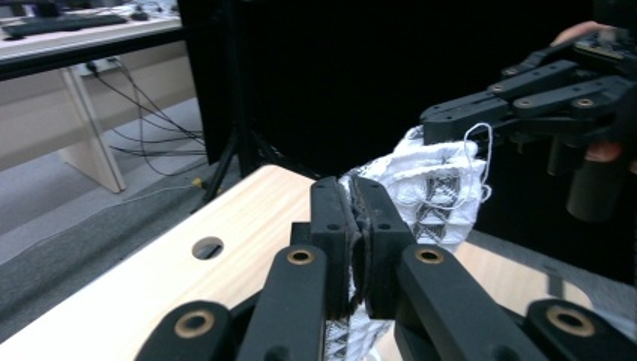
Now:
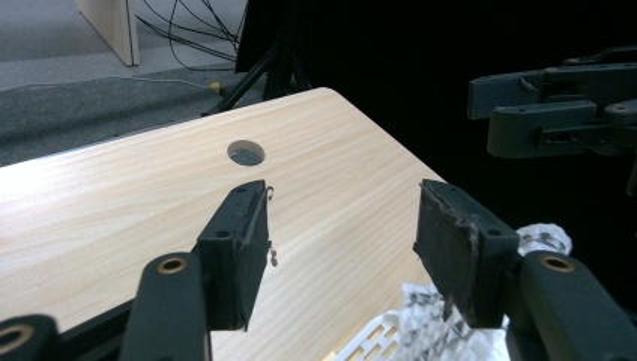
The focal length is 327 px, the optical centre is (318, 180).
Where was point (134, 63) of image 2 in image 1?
[121, 189]
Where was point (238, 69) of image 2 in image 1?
[211, 161]
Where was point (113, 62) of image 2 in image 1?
[103, 194]
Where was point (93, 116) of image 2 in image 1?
[97, 249]
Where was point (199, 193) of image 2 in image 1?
[175, 296]
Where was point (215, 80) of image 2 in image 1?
[195, 177]
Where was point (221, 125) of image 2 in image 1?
[184, 232]
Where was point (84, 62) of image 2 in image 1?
[79, 204]
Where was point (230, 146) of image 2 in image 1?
[194, 247]
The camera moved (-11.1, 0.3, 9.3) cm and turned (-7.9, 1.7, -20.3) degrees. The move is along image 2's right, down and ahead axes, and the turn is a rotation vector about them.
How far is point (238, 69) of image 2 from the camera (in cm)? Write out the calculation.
Match in image 1: (211, 161)
Lens distortion: small
Corrected for the turn = (211, 161) rotated by (7.9, -1.7, 20.3) degrees = (219, 76)
Disparity in x = 219 - 238 = -19 px
Pixels from centre = 219 - 318 = -99 px
Depth = (focal length · move right - pixels from centre · move ahead) / disparity = (327 · (-11.1) - (-99) · 9.3) / (-19) = (-3629.7 - (-920.7)) / (-19) = -2709 / (-19) = 142.6 cm
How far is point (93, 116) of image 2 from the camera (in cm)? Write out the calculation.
Match in image 1: (97, 249)
Lens distortion: small
Corrected for the turn = (97, 249) rotated by (7.9, -1.7, 20.3) degrees = (81, 121)
Disparity in x = 81 - 93 = -12 px
Pixels from centre = 81 - 318 = -237 px
Depth = (focal length · move right - pixels from centre · move ahead) / disparity = (327 · (-11.1) - (-237) · 9.3) / (-12) = (-3629.7 - (-2204.1)) / (-12) = -1425.6 / (-12) = 118.8 cm
